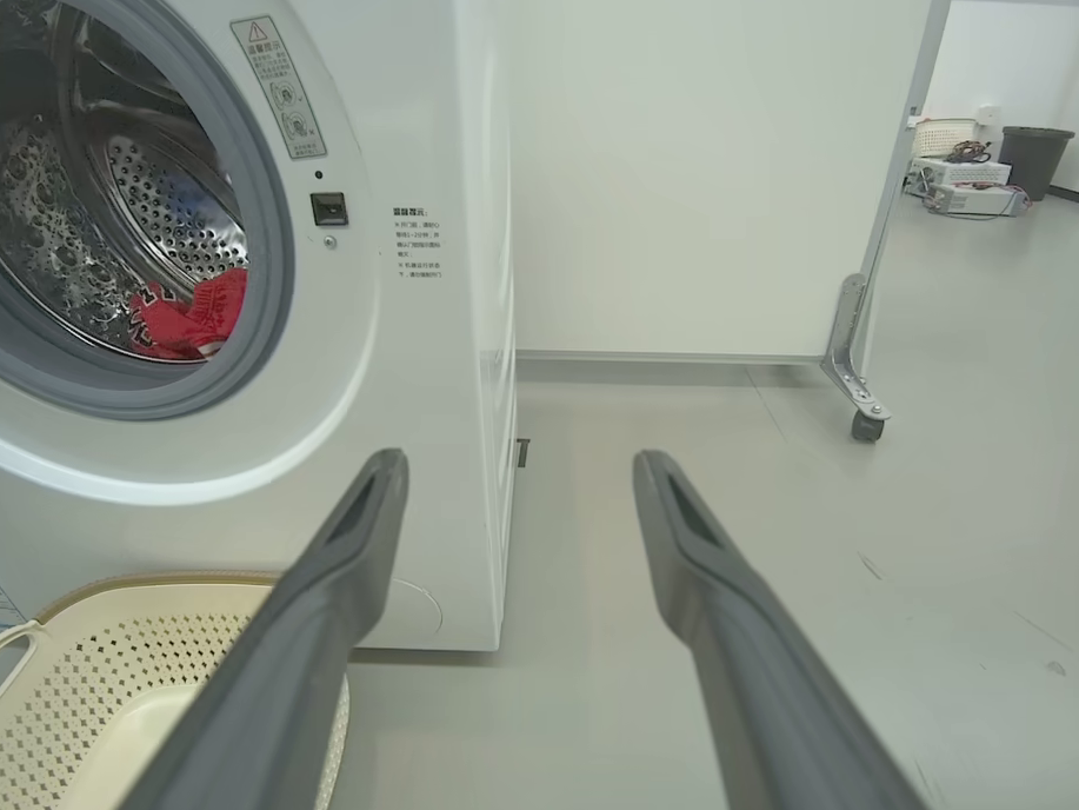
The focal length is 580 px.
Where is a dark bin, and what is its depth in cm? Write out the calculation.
Pixel: (1033, 161)
Opposite edges: (999, 158), (1056, 167)
Span in the image = sqrt((1056 - 999)**2 + (167 - 158)**2) = 58 px
Physical span ~ 20.7 cm
Distance = focal length * physical span / span in the image = 580 * 20.7 / 58 = 207.0 cm
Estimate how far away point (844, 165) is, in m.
0.84
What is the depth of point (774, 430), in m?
0.96
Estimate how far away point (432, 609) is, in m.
0.54
